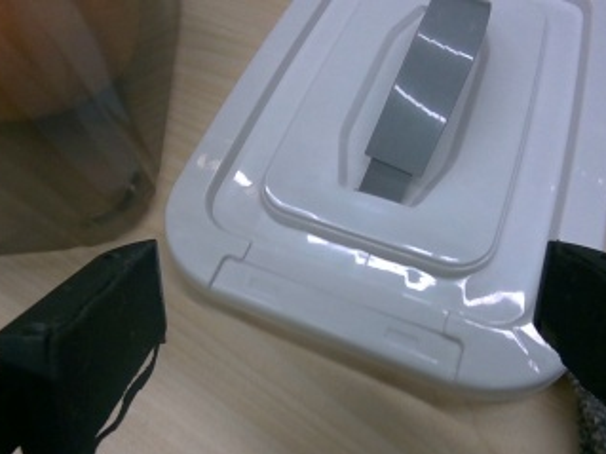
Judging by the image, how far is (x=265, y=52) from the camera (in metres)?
0.224

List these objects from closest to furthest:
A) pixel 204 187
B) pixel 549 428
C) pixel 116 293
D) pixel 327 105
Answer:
pixel 116 293, pixel 549 428, pixel 204 187, pixel 327 105

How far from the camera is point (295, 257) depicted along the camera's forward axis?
0.165 meters

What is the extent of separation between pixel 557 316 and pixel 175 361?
132 millimetres

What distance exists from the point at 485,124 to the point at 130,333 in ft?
0.583

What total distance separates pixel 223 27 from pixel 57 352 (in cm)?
23.3

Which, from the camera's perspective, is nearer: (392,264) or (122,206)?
(392,264)

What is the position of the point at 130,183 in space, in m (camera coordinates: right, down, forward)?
(-0.082, -0.021, 0.199)

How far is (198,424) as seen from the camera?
0.150 meters

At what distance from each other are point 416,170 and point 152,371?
12.8 cm

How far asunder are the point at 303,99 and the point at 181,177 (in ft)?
0.242

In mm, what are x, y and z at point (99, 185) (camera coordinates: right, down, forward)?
(-95, -20, 196)

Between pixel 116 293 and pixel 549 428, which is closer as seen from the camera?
pixel 116 293

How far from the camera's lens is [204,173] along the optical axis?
18.5 cm

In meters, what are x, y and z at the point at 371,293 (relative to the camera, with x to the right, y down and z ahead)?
(0.026, 0.025, 0.154)

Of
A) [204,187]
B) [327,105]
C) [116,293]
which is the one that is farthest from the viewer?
[327,105]

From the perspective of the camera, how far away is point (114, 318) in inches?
2.78

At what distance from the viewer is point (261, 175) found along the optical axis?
19.0 cm

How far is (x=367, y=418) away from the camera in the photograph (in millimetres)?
146

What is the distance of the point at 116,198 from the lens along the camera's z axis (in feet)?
0.642

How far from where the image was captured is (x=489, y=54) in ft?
0.701

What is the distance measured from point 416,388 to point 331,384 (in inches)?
1.23

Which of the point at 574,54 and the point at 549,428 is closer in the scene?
the point at 549,428
